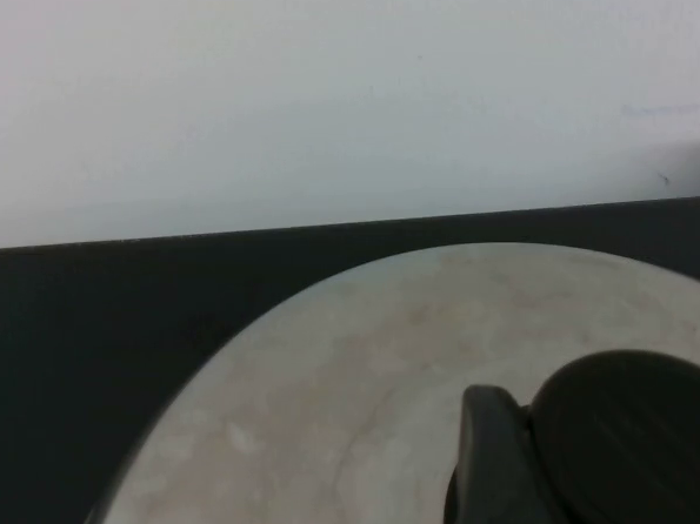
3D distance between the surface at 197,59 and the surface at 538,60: 0.124 metres
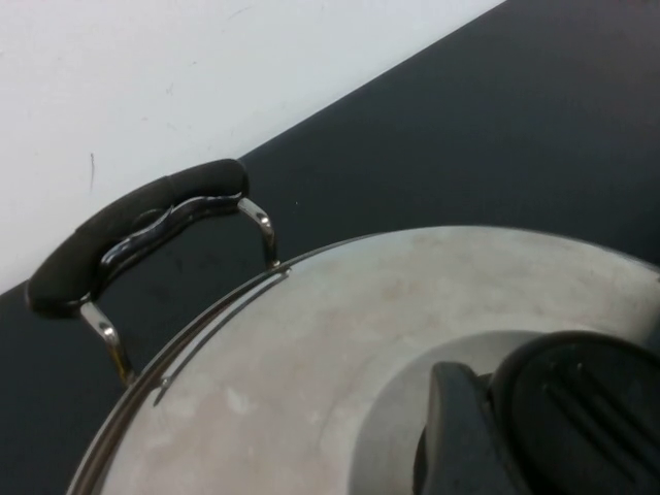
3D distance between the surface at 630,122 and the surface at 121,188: 0.362 metres
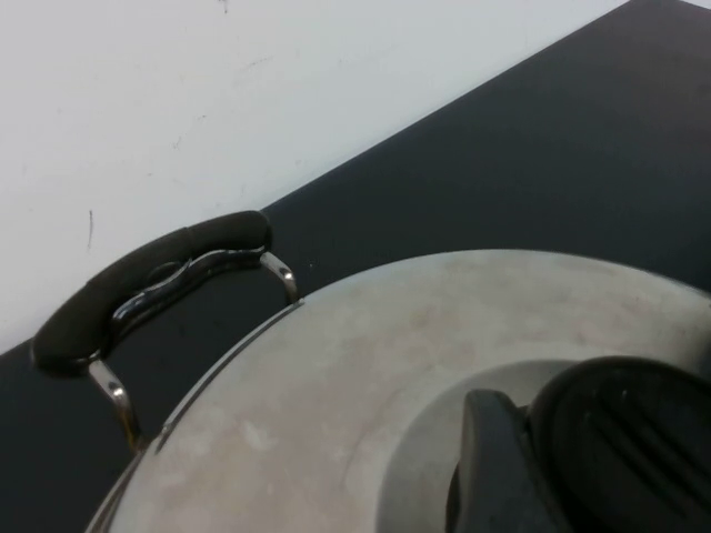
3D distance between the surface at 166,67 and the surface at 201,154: 0.059 metres
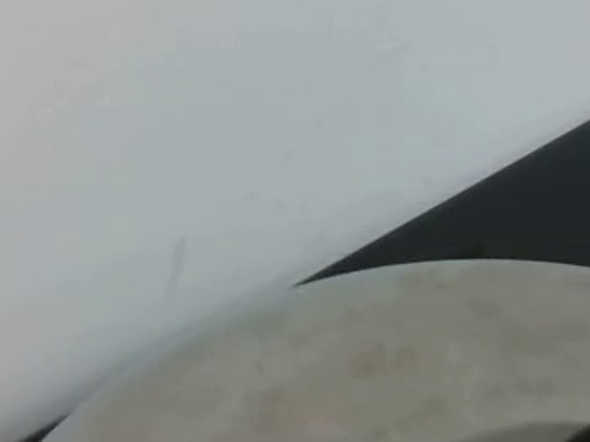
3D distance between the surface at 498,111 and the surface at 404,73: 0.076 metres
